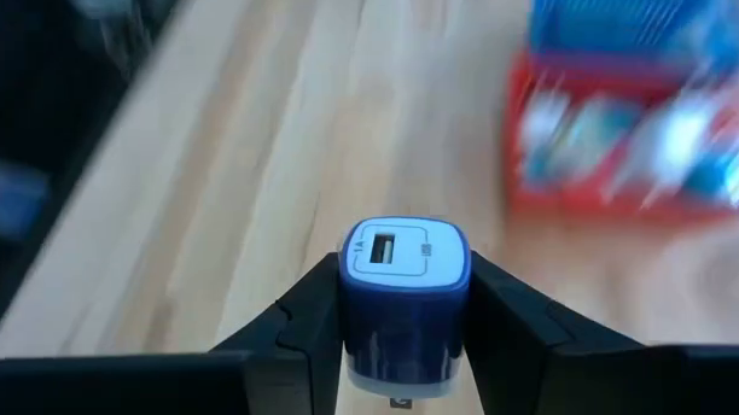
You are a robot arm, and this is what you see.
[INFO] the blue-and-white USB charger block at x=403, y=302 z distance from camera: 85 mm
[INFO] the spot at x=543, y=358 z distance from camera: 62 mm
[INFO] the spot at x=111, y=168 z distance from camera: 304 mm
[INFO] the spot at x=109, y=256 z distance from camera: 275 mm
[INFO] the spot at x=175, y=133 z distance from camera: 315 mm
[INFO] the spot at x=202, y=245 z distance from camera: 277 mm
